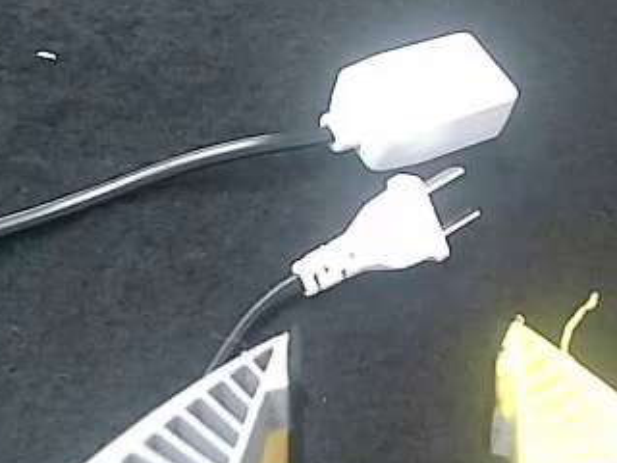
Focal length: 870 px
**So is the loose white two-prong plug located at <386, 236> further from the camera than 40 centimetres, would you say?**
no

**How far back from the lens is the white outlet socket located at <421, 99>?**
23.4 centimetres

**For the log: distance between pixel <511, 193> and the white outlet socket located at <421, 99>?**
4.0 centimetres

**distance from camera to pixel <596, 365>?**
22.2 centimetres

